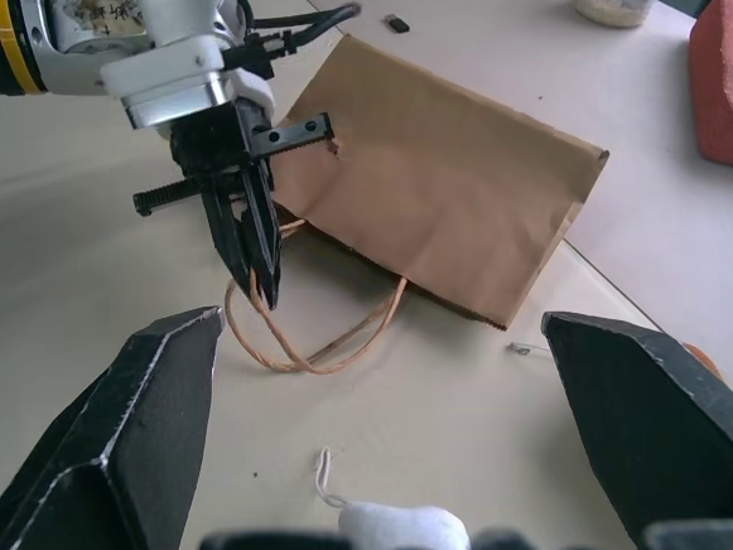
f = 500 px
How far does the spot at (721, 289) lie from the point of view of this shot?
Estimated at 13.4 in.
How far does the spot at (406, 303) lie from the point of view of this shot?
Estimated at 12.3 in.
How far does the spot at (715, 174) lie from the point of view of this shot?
Estimated at 16.2 in.
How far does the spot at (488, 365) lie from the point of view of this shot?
Estimated at 11.5 in.
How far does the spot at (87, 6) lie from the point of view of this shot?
Estimated at 9.1 in.
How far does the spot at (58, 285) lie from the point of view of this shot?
Estimated at 11.6 in.
